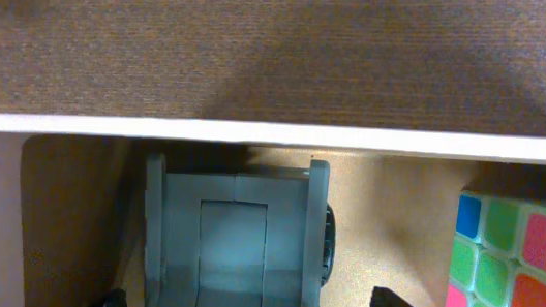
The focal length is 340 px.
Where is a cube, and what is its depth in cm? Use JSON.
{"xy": [464, 248], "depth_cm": 13.6}
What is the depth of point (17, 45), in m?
0.162
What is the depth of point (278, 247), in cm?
11.1
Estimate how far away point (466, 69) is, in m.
0.137
